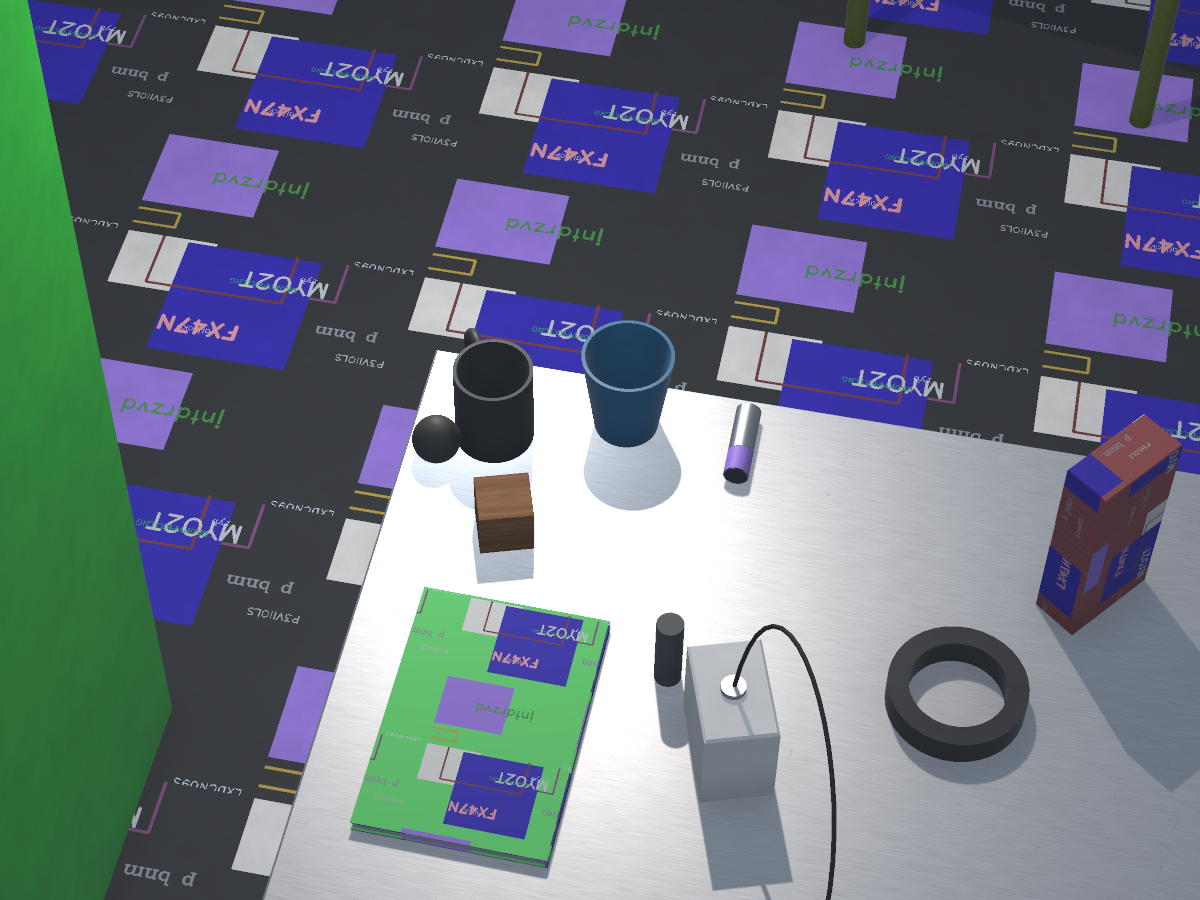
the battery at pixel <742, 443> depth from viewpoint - 2.2m.
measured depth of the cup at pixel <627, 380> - 2.3m.
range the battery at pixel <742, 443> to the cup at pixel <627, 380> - 0.1m.
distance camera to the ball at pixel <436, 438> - 2.2m.
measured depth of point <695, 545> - 2.2m.
